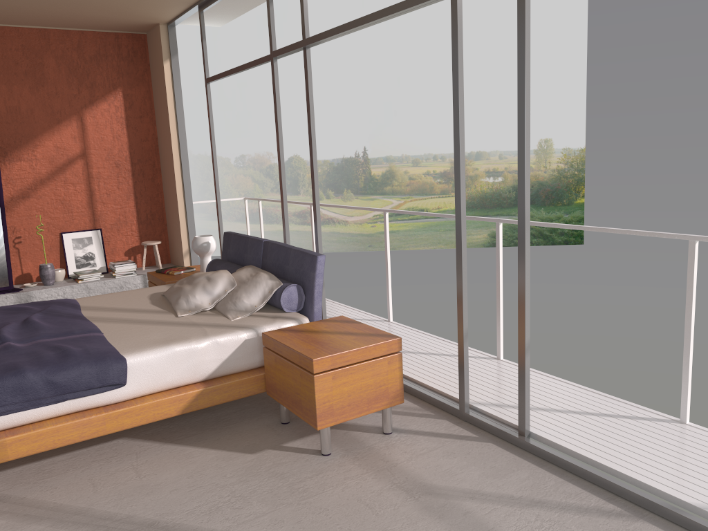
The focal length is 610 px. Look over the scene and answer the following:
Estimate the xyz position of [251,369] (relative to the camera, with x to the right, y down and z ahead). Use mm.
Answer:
(-627, 636, 3747)

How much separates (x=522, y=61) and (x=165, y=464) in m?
2.74

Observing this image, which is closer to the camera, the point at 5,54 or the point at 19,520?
the point at 19,520

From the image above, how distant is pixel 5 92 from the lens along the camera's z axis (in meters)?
6.83

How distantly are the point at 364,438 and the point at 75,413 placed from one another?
1554mm

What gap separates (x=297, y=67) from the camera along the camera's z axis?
23506 mm

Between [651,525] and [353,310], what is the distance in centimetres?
369

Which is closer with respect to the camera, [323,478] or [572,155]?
[323,478]

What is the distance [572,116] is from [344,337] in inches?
853

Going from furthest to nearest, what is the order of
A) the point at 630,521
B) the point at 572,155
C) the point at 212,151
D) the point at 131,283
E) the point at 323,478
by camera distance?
the point at 572,155 > the point at 131,283 > the point at 212,151 > the point at 323,478 > the point at 630,521

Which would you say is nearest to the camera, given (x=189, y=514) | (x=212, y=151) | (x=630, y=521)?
(x=630, y=521)

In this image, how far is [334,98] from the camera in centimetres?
2355

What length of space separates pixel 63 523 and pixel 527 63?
3013mm

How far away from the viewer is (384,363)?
11.0 feet

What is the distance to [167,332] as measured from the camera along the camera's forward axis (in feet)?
12.1

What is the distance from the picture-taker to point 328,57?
76.5ft

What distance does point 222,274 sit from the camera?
4.33 m

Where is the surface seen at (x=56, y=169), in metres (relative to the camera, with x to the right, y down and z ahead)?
(-3.50, -1.13, 7.20)

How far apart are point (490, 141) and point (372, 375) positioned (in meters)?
21.2

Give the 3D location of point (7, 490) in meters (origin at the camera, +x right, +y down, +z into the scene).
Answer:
(-1.74, 1.13, 3.08)

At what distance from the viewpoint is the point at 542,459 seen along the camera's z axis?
3118mm

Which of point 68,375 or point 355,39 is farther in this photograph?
point 355,39

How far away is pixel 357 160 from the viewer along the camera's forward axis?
2389 centimetres
